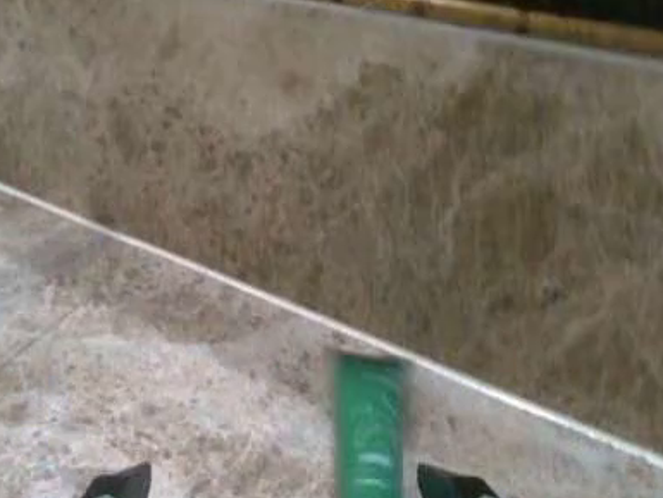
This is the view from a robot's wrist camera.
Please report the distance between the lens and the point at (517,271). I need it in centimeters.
Somewhere near 25.6 cm.

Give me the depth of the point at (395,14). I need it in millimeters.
The camera is 241 mm from the point at (395,14).

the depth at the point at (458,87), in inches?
Depth: 9.5 in.

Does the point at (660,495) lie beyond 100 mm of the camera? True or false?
True.

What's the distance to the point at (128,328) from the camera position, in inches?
It's 11.5 in away.

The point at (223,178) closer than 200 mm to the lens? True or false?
False.

